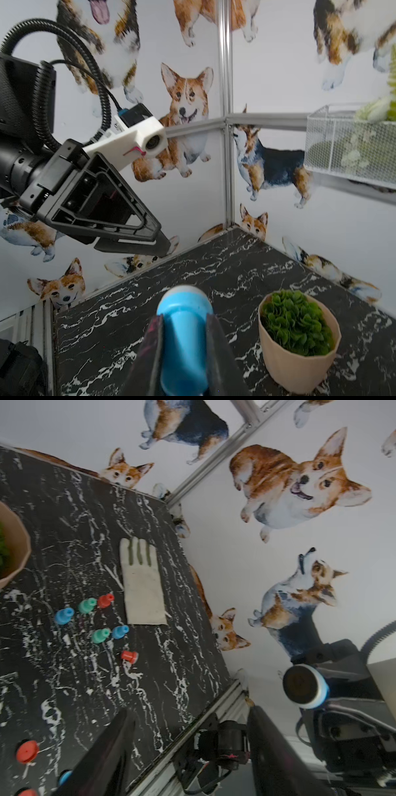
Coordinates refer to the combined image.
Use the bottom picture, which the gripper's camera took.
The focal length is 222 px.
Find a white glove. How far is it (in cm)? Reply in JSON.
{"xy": [141, 584], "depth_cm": 61.5}
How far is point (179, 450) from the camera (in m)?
0.71
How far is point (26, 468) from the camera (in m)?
0.49
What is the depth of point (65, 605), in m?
0.45
